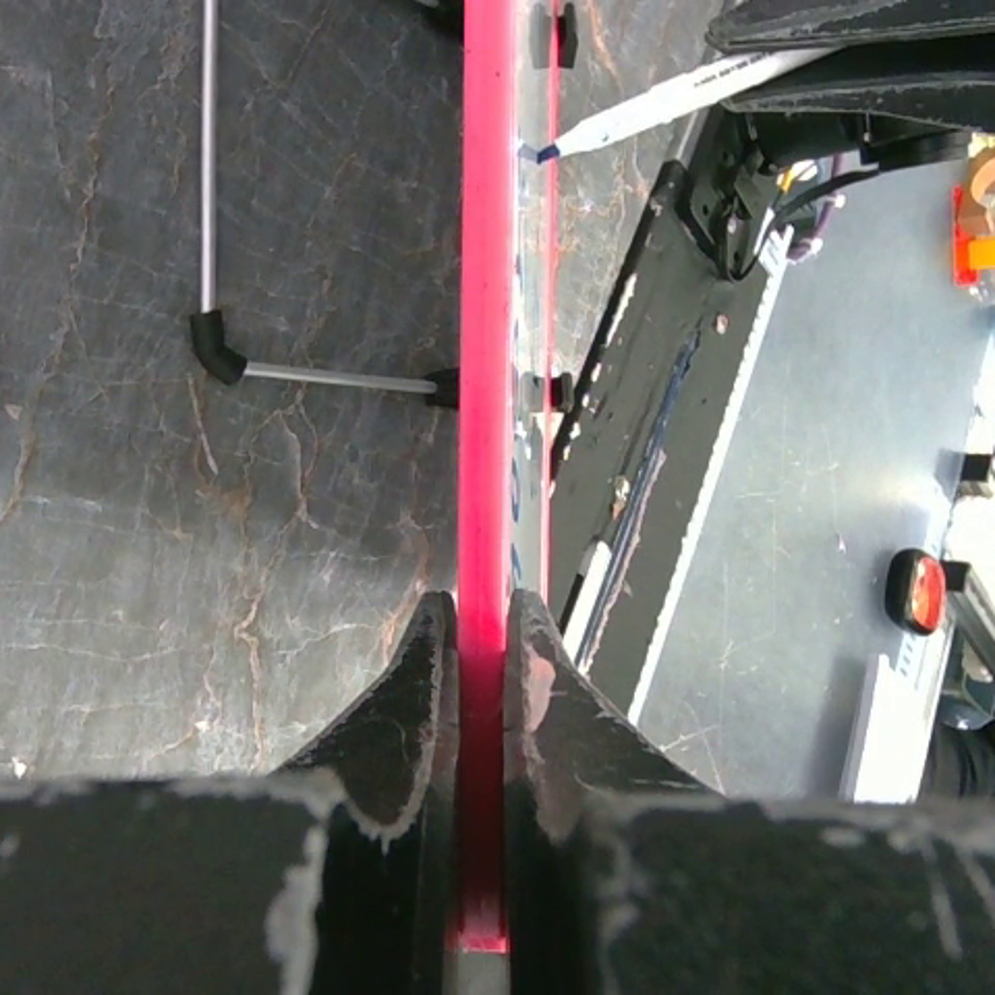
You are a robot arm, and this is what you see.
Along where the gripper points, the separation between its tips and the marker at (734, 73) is 6 inches.
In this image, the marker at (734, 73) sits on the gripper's right.
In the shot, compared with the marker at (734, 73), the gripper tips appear lower.
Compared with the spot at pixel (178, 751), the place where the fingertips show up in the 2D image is higher.
